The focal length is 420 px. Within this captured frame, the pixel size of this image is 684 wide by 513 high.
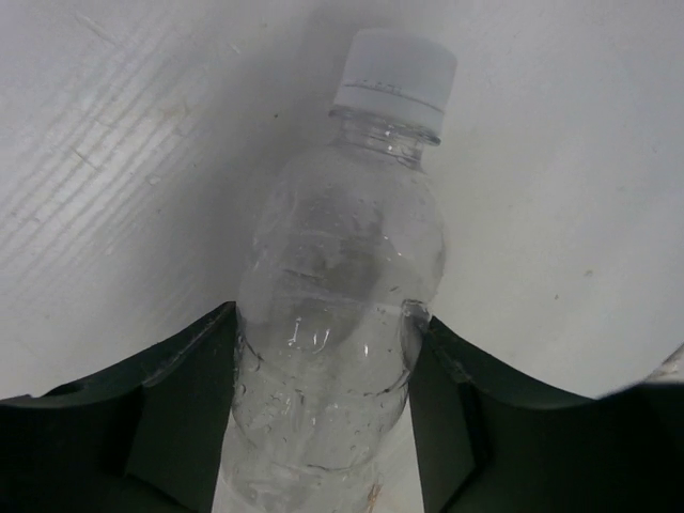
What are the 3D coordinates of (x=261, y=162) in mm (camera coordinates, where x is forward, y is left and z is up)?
(139, 25, 33)

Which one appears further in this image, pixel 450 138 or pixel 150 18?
pixel 450 138

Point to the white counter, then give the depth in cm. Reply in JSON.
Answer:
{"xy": [107, 160], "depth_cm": 12.6}

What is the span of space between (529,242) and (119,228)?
161 mm

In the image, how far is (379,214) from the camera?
12.8 cm

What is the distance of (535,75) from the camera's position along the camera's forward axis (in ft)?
0.517

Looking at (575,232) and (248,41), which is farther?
(575,232)

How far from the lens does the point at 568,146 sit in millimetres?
172

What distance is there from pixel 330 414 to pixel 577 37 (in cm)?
16.6

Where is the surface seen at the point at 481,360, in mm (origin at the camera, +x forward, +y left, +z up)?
(91, -31, -21)

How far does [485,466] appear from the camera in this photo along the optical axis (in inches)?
2.41

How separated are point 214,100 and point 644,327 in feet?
0.786

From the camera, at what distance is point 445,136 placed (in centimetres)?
15.5

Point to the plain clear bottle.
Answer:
[342, 246]

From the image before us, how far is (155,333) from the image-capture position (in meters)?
0.147

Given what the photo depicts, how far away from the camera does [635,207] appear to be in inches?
7.59

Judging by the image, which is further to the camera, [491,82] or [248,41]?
[491,82]

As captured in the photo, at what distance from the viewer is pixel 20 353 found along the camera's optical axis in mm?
136

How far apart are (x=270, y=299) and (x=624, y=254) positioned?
0.176 m
